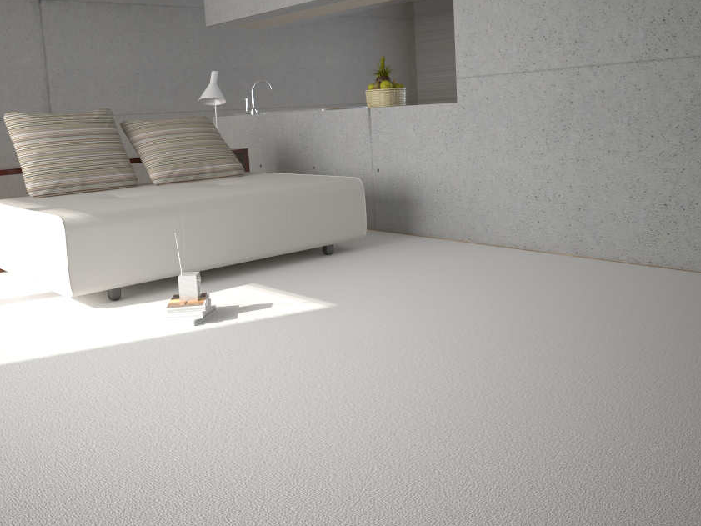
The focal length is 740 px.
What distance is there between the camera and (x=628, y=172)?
4332 millimetres

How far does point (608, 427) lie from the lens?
2.29m

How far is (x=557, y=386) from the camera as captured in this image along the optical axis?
8.62 feet

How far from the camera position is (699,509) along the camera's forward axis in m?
1.83

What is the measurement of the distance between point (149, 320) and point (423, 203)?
2.58m

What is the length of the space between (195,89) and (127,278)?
4985 mm

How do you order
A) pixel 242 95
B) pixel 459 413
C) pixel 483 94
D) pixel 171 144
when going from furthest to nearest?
pixel 242 95 → pixel 171 144 → pixel 483 94 → pixel 459 413

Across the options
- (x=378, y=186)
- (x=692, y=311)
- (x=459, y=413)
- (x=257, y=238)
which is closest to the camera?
(x=459, y=413)

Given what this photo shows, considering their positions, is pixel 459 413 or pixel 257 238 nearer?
pixel 459 413

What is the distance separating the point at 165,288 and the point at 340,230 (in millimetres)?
1284

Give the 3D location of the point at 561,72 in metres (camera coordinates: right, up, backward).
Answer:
(1.32, 1.19, -4.54)

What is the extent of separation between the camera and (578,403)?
2.47 m

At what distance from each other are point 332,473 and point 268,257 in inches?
110

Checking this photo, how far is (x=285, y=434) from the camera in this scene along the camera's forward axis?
236 centimetres

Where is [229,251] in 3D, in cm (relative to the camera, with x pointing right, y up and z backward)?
(-74, 7, -454)

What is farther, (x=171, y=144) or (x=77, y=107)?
(x=77, y=107)

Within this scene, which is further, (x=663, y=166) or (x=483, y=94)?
(x=483, y=94)

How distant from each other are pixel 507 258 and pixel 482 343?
1.72 metres

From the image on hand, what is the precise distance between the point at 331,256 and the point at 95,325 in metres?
1.85

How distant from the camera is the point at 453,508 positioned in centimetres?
189

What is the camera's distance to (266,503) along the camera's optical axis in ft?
6.44

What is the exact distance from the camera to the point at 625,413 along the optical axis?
2379mm

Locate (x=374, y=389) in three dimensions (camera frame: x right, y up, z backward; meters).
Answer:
(0.09, -0.45, -2.69)
